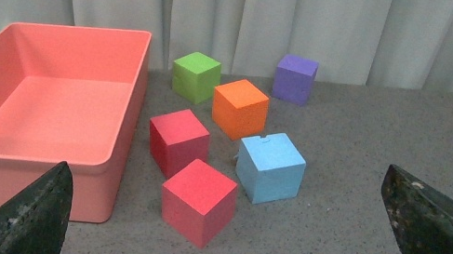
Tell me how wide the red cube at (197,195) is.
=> around 8.5 centimetres
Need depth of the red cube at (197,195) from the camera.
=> around 38.8 centimetres
